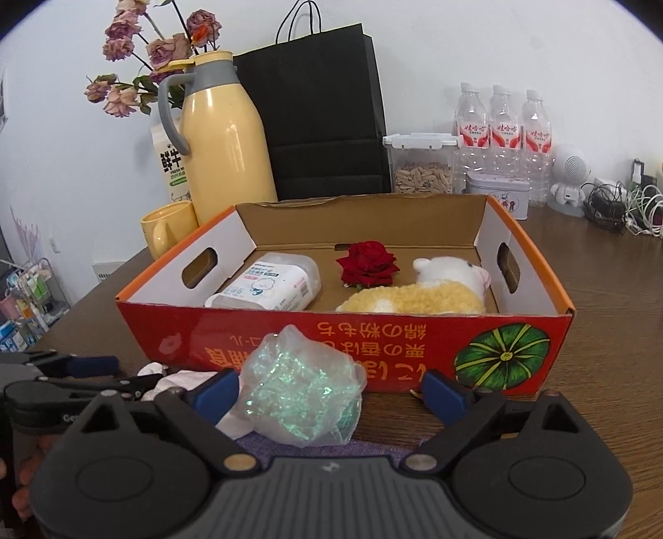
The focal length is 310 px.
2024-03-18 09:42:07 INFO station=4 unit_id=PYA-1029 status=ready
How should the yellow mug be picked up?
Grasp it securely by the handle and keep it upright.
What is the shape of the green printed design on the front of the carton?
Roughly round
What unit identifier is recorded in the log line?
PYA-1029
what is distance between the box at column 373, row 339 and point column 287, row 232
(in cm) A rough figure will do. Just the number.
27
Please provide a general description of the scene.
The view shows a brown wooden-look table holding an open cardboard carton with several items inside, with black gripper parts in the foreground. Behind the carton are a pitcher, a mug, flowers, a dark paper bag, plastic bottles and other household items, set against a white wall.
